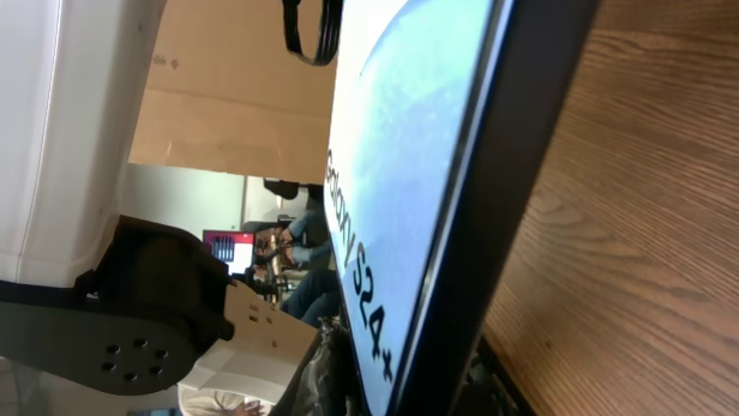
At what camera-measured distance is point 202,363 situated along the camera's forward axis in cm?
25.3

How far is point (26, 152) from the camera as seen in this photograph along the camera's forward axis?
0.163 m

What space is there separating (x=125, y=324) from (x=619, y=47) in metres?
0.435

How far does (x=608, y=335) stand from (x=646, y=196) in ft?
0.404

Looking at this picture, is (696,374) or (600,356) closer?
(696,374)

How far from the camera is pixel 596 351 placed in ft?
1.139

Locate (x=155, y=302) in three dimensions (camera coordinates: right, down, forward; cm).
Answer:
(-12.2, 5.4, 21.9)

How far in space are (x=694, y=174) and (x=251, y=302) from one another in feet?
1.125

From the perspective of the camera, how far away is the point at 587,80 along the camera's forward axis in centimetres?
38.0

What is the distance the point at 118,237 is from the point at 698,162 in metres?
0.400

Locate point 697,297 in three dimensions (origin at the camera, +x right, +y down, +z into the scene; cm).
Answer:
(23.1, 6.3, 27.5)

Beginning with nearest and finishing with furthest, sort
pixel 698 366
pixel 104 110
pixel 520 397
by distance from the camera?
1. pixel 104 110
2. pixel 698 366
3. pixel 520 397

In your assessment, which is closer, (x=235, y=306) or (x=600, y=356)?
(x=235, y=306)

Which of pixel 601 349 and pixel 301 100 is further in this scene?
pixel 301 100

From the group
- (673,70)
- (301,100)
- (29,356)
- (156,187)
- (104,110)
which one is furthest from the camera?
(156,187)

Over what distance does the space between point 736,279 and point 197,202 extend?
4324mm

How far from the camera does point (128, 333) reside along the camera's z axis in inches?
8.18

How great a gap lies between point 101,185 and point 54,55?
0.058m

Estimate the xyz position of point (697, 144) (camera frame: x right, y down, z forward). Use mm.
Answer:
(238, -46, 282)

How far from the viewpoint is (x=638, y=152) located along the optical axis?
32.4 centimetres

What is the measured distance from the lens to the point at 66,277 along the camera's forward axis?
0.622ft

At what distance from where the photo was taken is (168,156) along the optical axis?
0.939 meters

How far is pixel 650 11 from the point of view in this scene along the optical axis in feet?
1.059
